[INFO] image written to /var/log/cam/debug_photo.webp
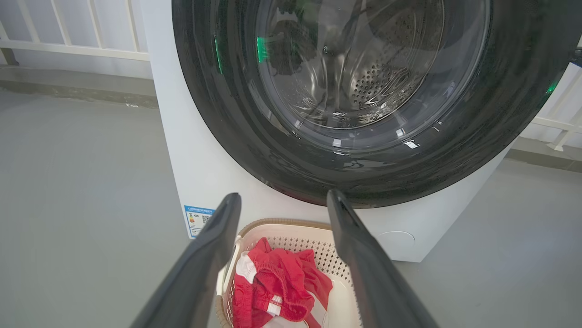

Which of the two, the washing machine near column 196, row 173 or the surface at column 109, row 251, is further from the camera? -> The surface at column 109, row 251.
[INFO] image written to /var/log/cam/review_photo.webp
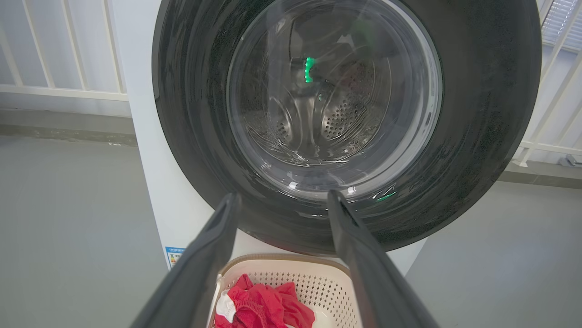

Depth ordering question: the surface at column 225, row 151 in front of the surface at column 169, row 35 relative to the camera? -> No.
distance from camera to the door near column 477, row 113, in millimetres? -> 298 millimeters.
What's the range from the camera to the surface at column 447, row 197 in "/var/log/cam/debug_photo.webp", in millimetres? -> 418 millimeters.
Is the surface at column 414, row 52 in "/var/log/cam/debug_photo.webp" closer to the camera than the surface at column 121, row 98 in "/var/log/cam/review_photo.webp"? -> Yes.
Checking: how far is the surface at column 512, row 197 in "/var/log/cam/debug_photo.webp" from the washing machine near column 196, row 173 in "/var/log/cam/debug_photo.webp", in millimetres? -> 1157 millimeters.
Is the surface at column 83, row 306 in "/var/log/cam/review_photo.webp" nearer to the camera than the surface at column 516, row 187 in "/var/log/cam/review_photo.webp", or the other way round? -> The surface at column 83, row 306 in "/var/log/cam/review_photo.webp".
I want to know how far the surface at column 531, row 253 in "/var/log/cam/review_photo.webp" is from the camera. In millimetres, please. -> 739 millimeters.
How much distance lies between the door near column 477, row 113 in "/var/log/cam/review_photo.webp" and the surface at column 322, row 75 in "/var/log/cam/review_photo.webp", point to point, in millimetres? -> 223 millimeters.
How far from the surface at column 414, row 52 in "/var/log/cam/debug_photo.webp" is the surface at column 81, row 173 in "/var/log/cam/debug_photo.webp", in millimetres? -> 907 millimeters.
